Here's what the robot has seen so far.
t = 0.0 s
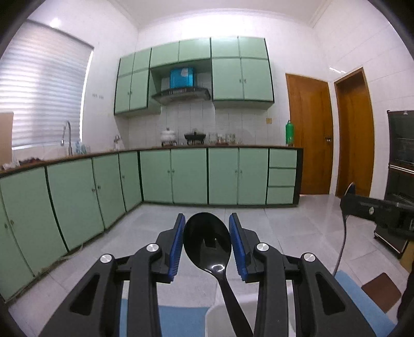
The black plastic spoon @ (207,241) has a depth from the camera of 0.12 m.
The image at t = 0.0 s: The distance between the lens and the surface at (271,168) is 1.77 m.
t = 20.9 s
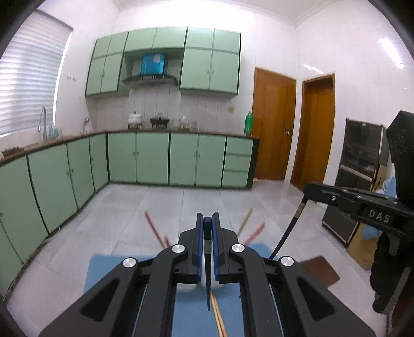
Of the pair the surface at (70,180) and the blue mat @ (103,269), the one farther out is the surface at (70,180).
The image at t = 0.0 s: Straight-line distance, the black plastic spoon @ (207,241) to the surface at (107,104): 2.51 m.
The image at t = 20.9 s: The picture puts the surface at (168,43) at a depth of 1.56 m.
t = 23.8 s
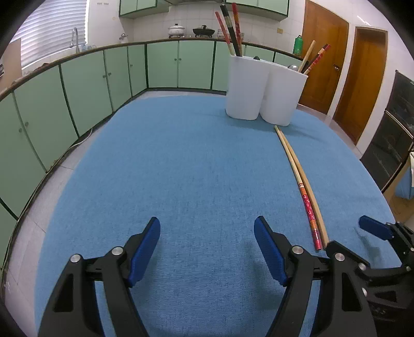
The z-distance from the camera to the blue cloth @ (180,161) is 0.20 m.
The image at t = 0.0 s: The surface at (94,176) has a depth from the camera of 1.16 m.
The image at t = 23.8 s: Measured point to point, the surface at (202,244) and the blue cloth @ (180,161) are 0.11 m apart.
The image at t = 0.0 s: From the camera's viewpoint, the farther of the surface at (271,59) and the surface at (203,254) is the surface at (271,59).
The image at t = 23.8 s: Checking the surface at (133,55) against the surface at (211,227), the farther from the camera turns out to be the surface at (133,55).
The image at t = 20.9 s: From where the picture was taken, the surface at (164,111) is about 2.30 m away.
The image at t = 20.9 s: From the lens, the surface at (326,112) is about 1.82 m away.
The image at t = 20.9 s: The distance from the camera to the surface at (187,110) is 2.33 m.
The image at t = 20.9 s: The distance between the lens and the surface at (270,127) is 2.51 m.
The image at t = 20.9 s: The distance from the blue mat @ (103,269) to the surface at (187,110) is 2.38 m.
